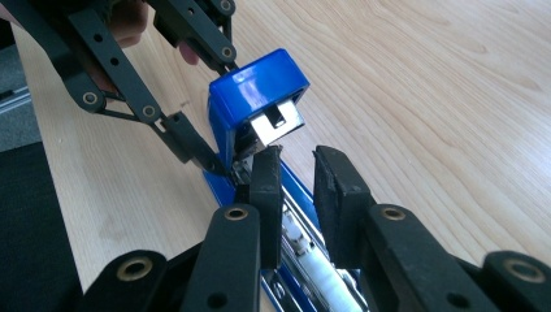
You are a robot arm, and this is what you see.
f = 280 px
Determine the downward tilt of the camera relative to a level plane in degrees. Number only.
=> 63
